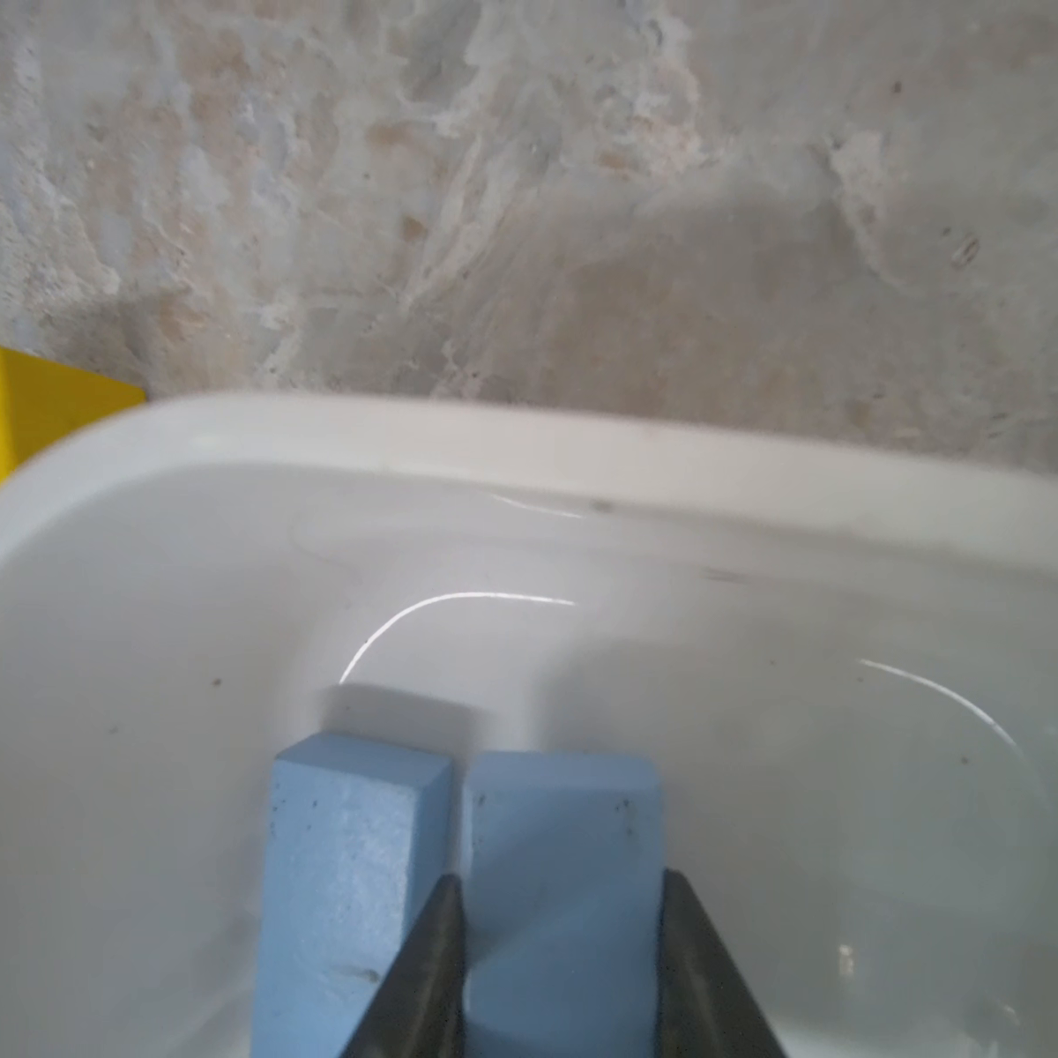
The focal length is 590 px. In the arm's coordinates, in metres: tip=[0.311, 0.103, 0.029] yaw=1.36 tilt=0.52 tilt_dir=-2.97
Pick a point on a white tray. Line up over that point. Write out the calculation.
White tray: pixel (560, 441)
Where the gripper would land: (561, 900)
Offset right in the image ≈ 0.010 m
Offset up in the image ≈ 0.058 m
Image right, in the arm's axes = (cos(yaw), sin(yaw)) = (cos(1.36), sin(1.36)) = (0.209, 0.978)
Image up, in the arm's axes = (-sin(yaw), cos(yaw)) = (-0.978, 0.209)
Move = offset right * image right + offset up * image up = 0.010 * (0.209, 0.978) + 0.058 * (-0.978, 0.209) = (-0.055, 0.022) m
New position = tip + move = (0.311, 0.103) + (-0.055, 0.022) = (0.256, 0.125) m
Distance to move = sqrt((-0.055)^2 + 0.022^2) = 0.059 m
Lined up to begin with (within 0.02 m)? 0.059 >= 0.02, so no
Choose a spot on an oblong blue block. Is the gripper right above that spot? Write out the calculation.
Oblong blue block: pixel (560, 807)
Where the gripper would land: (561, 900)
Offset right in the image ≈ 0.002 m
Offset up in the image ≈ 0.019 m
Image right, in the arm's axes = (cos(yaw), sin(yaw)) = (cos(1.36), sin(1.36)) = (0.209, 0.978)
Image up, in the arm's axes = (-sin(yaw), cos(yaw)) = (-0.978, 0.209)
Move = offset right * image right + offset up * image up = 0.002 * (0.209, 0.978) + 0.019 * (-0.978, 0.209) = (-0.018, 0.006) m
New position = tip + move = (0.311, 0.103) + (-0.018, 0.006) = (0.293, 0.109) m
Distance to move = sqrt((-0.018)^2 + 0.006^2) = 0.019 m
Lined up (within 0.02 m)? 0.019 < 0.02, so yes
